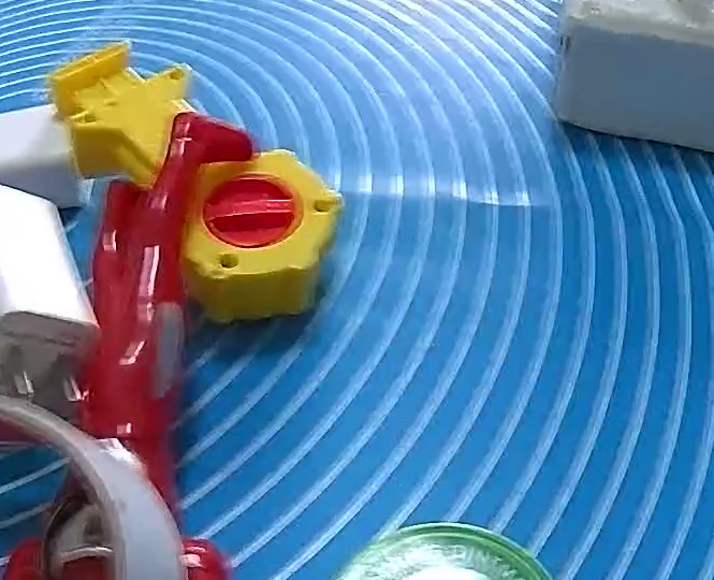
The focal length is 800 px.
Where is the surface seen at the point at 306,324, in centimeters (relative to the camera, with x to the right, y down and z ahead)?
(-1.4, 0.9, 21.7)

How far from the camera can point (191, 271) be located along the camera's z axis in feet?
0.651

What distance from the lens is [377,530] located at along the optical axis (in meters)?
0.176

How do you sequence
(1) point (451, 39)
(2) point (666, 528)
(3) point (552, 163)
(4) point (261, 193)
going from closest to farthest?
1. (2) point (666, 528)
2. (4) point (261, 193)
3. (3) point (552, 163)
4. (1) point (451, 39)

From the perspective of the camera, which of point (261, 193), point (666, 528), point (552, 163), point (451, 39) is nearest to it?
point (666, 528)

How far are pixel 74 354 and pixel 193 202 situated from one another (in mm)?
51

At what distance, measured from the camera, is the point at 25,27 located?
1.132 ft

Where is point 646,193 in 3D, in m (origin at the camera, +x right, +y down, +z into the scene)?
(0.094, -0.034, 0.253)

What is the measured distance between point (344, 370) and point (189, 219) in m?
0.056

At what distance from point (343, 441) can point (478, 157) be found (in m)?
0.117

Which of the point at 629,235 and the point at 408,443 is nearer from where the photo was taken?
the point at 408,443

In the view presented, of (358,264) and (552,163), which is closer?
(358,264)

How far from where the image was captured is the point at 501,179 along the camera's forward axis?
0.843 feet

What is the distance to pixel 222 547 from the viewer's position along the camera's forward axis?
0.572ft

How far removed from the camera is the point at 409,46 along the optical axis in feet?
1.029

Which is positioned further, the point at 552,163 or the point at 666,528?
the point at 552,163

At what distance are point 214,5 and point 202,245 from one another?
0.612 feet

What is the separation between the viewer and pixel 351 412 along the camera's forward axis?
0.650 feet

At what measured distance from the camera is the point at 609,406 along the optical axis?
0.197 metres

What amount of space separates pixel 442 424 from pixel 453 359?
0.81 inches

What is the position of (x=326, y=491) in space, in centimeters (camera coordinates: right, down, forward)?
(-0.7, 4.7, 18.3)

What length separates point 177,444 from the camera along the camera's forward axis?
194 mm

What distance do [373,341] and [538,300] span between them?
0.159 ft
